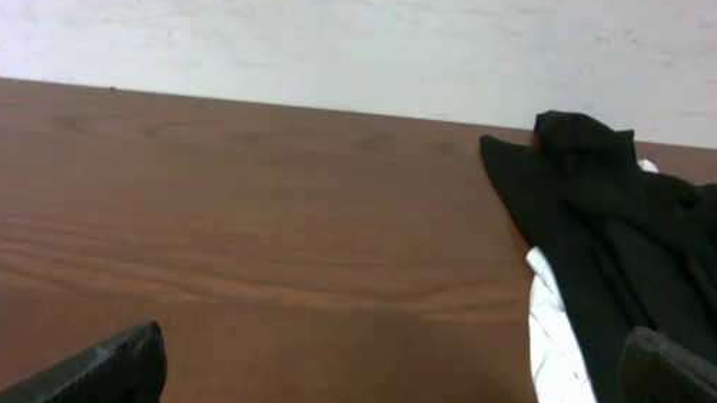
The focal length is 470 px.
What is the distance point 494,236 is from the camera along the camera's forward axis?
0.410m

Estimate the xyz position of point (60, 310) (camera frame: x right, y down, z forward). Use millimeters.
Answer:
(-190, 70, 312)

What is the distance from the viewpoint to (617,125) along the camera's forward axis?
1.954 feet

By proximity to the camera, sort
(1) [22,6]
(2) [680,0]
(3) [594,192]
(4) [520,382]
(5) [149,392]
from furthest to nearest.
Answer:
(1) [22,6] > (2) [680,0] > (3) [594,192] > (4) [520,382] > (5) [149,392]

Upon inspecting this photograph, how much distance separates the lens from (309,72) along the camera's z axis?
0.586 meters

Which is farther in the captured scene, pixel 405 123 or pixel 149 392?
pixel 405 123

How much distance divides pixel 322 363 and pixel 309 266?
0.293 feet

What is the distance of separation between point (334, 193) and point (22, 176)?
0.916 ft

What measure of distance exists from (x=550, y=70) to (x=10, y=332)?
1.897 feet

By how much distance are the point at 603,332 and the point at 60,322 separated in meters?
0.350

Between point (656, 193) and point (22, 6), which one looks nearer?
point (656, 193)

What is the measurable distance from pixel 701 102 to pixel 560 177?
27.0 cm

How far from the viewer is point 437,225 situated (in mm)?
419

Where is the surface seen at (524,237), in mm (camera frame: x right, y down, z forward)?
(150, 33, 411)

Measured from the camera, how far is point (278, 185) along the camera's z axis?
455mm

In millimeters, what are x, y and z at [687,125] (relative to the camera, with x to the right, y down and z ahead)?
(443, -103, 588)

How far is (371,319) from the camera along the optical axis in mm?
322

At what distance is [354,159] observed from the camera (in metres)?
0.508

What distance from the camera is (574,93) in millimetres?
577

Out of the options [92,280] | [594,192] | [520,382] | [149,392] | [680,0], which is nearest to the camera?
[149,392]

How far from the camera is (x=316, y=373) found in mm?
284

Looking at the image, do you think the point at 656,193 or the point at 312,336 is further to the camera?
the point at 656,193

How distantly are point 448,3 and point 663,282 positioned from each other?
0.376 metres
